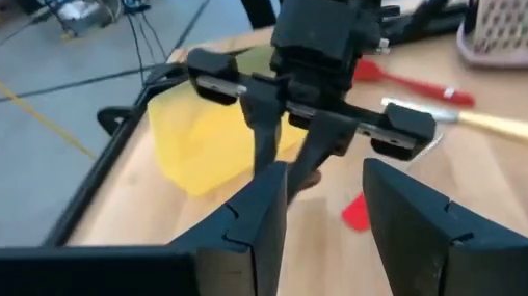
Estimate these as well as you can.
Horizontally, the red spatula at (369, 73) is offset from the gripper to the right.
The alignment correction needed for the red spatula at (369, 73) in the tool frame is 0.110 m right and 0.065 m down.
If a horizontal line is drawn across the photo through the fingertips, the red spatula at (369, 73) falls above it.
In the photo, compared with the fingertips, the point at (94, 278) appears lower.
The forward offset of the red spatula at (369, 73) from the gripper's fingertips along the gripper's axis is 0.413 m.
